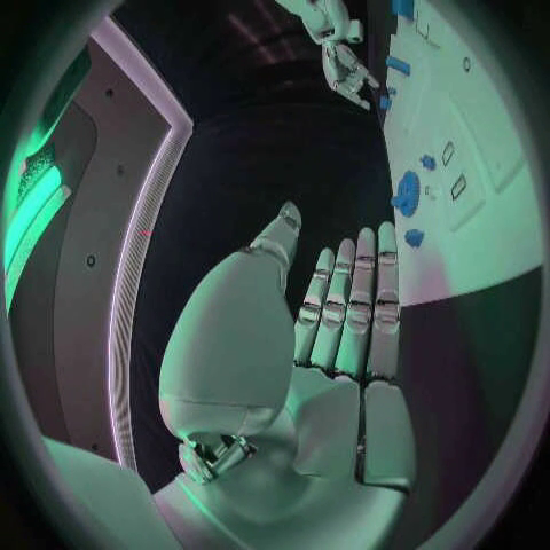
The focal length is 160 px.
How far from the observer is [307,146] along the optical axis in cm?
84.8

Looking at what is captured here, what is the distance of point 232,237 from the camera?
831mm

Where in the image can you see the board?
(480,139)

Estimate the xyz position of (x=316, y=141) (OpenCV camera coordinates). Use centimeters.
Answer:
(23.4, -68.4, 83.9)

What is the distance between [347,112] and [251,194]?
817mm

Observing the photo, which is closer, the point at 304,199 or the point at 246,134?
the point at 304,199

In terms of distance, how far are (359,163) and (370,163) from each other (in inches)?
2.56

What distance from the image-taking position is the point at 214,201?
93.4cm

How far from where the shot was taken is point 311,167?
0.804m

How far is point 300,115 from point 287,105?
199mm

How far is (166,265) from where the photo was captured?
938mm

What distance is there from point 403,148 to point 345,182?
573 millimetres

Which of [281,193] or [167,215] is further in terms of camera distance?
[167,215]

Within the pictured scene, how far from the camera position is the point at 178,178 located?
3.817ft

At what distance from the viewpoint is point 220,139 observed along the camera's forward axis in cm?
111.2

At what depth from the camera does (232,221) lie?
857mm

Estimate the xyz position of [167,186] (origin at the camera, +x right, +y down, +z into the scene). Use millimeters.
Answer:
(-1108, -700, 1193)
